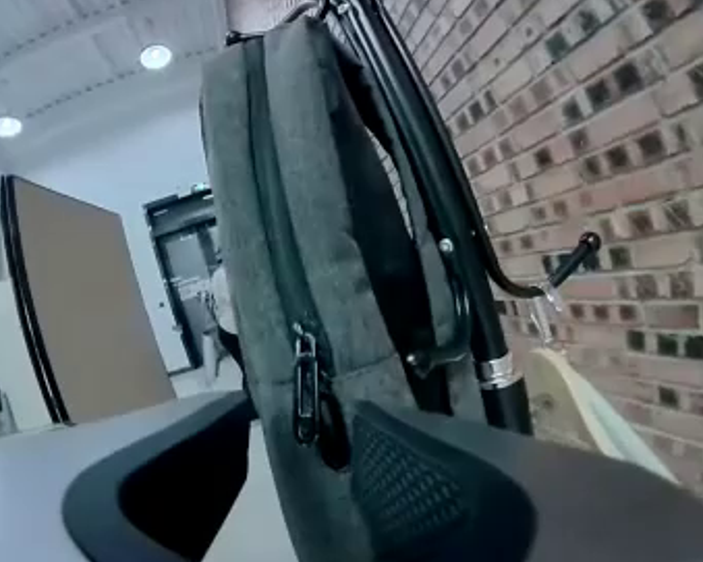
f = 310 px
From the viewpoint of this photo, the backpack at pixel (274, 239) is 12.1 centimetres away.
Taking depth into account, the spot at (430, 289) and the backpack at pixel (274, 239) are 12.9 centimetres apart.
The depth of the spot at (314, 162) is 12.3 centimetres.
Measured in 3D, the distance from the spot at (473, 115) to the spot at (515, 48) is 20.0 centimetres.
The distance from the spot at (314, 162) to the spot at (467, 388) is 19.8 centimetres.
The spot at (467, 388) lies at roughly 23.1 centimetres from the camera.
